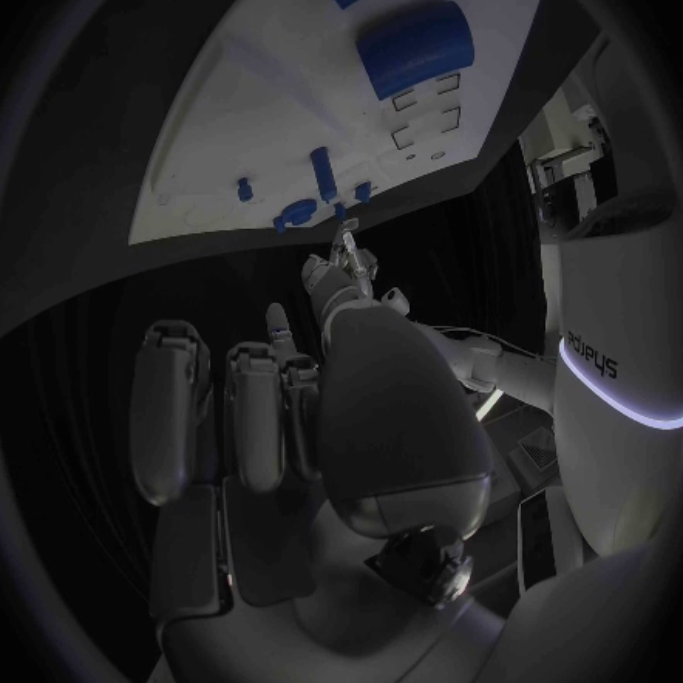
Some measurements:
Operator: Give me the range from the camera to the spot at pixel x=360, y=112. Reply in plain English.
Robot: From the viewpoint of this photo, the spot at pixel x=360, y=112 is 131 mm away.
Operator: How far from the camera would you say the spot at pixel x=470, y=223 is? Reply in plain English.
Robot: The spot at pixel x=470, y=223 lies at roughly 1197 mm from the camera.
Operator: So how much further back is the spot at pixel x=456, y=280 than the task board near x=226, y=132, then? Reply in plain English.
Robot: The difference in camera distance, the spot at pixel x=456, y=280 minus the task board near x=226, y=132, is 1136 mm.
